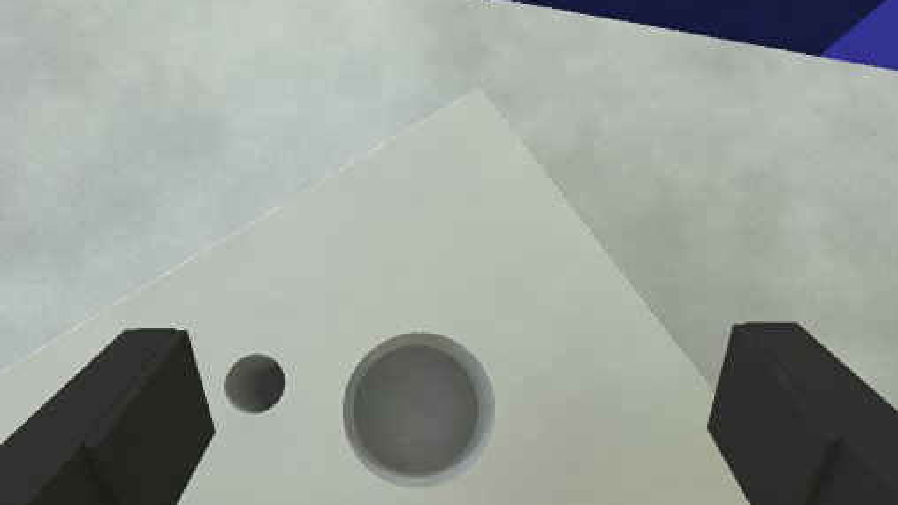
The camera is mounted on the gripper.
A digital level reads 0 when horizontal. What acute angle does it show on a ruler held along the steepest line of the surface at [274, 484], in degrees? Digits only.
0
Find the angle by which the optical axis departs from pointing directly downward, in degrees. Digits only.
16
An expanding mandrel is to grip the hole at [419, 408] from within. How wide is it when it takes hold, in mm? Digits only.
37
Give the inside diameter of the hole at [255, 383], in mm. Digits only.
14
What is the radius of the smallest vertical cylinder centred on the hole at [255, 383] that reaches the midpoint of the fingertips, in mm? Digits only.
45
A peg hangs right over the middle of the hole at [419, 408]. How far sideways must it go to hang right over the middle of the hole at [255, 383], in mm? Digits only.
40
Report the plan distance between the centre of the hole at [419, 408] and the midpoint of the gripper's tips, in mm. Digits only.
7
